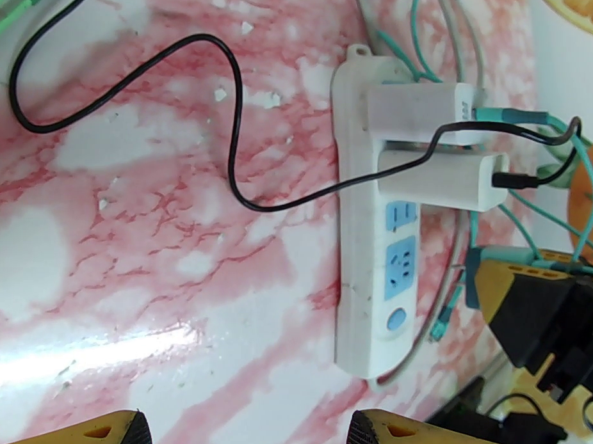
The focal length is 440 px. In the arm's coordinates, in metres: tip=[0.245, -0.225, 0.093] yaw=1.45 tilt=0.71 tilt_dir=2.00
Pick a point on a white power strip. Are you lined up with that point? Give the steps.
White power strip: at (379, 226)
Going straight down, the gripper lands at: (92, 310)
Error right in the image ≈ 0.143 m
Error up in the image ≈ 0.025 m
Image right, in the arm's axes = (cos(yaw), sin(yaw)) = (cos(1.45), sin(1.45)) = (0.121, 0.993)
Image up, in the arm's axes = (-sin(yaw), cos(yaw)) = (-0.993, 0.121)
Move = error right × image right + error up × image up = 0.143 × (0.121, 0.993) + 0.025 × (-0.993, 0.121) = (-0.008, 0.145) m
New position = tip + move = (0.245, -0.225) + (-0.008, 0.145) = (0.237, -0.080) m
Length of the move = √((-0.008)² + 0.145²) = 0.145 m
Lined up (within 0.02 m)? 0.145 ≥ 0.02, so no
